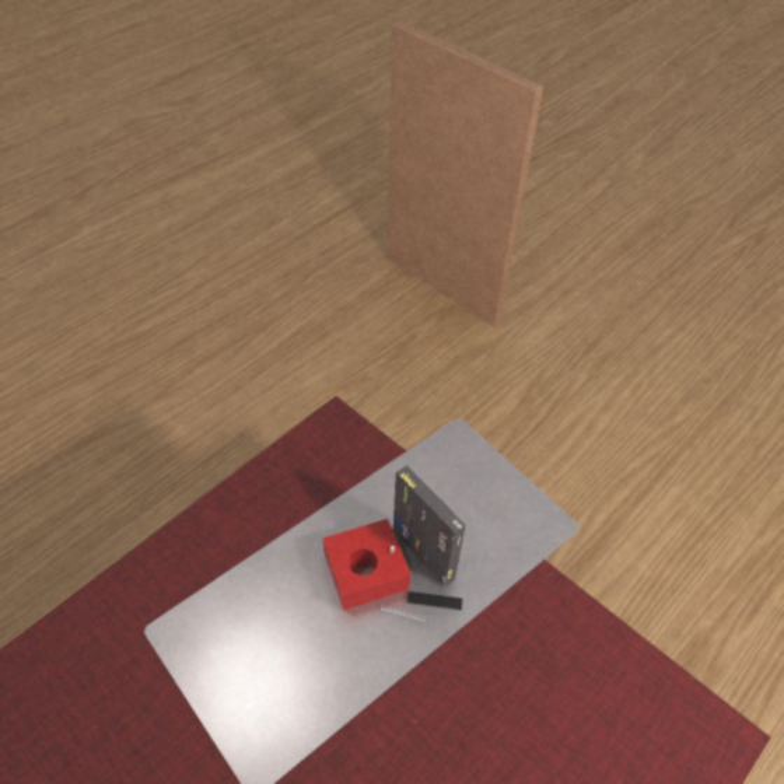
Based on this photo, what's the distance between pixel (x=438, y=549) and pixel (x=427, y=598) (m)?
0.091
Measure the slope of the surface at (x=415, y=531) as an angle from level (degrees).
90
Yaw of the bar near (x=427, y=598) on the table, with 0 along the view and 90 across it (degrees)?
84
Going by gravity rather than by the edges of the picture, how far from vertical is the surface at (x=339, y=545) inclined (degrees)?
90
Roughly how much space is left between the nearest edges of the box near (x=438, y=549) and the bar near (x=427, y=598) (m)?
0.015
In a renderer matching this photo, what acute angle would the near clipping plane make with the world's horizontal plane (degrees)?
40
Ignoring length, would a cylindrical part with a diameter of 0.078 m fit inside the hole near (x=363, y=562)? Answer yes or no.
no
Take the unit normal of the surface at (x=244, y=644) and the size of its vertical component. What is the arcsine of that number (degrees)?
90
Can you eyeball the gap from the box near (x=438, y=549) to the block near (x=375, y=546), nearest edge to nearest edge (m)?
0.010
